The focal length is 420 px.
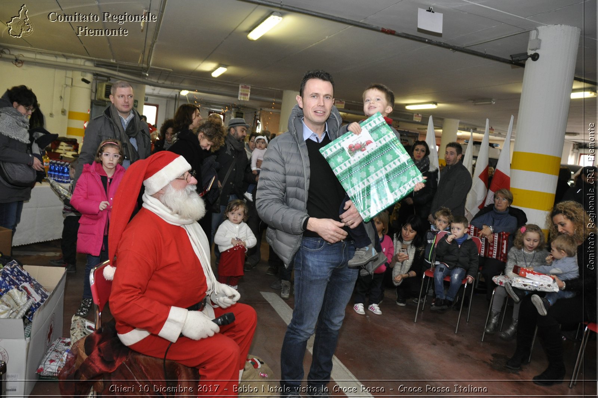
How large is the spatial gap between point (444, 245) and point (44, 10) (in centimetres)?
819

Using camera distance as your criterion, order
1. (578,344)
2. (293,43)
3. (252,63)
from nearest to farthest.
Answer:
(578,344) < (293,43) < (252,63)

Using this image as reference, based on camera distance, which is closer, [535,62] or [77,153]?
[535,62]

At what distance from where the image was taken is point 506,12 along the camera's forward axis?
547cm

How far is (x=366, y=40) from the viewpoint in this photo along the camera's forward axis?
7.60 meters

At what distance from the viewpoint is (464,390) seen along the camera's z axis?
320 centimetres

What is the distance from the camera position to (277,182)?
2.38m

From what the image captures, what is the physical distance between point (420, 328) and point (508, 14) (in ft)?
13.8

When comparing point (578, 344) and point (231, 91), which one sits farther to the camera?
point (231, 91)

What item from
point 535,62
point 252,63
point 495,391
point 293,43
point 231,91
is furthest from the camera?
point 231,91

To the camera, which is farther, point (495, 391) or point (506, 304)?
point (506, 304)

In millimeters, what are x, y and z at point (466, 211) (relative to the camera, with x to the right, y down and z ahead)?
(2598, 197, 6531)

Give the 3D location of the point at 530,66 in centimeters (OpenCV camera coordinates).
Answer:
(317, -182, 578)

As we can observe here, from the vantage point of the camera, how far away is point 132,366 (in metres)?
1.94

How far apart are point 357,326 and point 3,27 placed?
10774mm

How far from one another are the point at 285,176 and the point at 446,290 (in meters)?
3.67

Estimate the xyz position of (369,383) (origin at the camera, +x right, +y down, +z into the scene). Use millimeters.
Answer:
(517, 1356, 3107)

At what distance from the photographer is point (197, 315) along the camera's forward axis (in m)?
1.94

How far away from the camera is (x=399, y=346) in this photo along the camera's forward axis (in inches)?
154

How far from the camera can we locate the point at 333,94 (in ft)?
7.82

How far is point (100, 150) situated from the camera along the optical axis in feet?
11.5

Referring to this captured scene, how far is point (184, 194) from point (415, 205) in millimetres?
4670

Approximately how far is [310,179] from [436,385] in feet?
6.57
